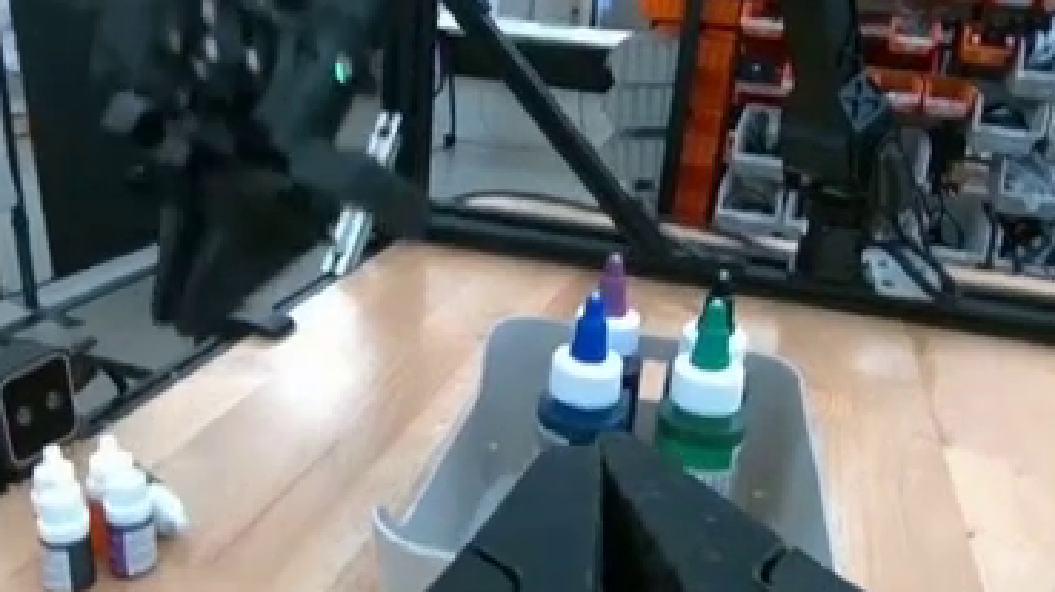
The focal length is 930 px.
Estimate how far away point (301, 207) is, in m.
0.382
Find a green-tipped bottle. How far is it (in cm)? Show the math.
Pixel: (701, 433)
Endpoints: (670, 381), (741, 403)
Apparent size = √((741 − 670)² + (403 − 381)²) = 74 px
Physical size ≈ 2.7 cm
Distance = focal length × physical size / apparent size = 930 × 2.7 / 74 = 33.9 cm
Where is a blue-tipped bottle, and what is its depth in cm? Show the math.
Pixel: (587, 401)
Endpoints: (550, 368), (621, 368)
Apparent size = 621 − 550 = 71 px
Physical size ≈ 2.7 cm
Distance = focal length × physical size / apparent size = 930 × 2.7 / 71 = 35.4 cm
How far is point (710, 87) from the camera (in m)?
2.412
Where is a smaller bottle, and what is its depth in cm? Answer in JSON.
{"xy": [64, 530], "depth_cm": 33.8}
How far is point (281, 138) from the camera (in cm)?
37.3
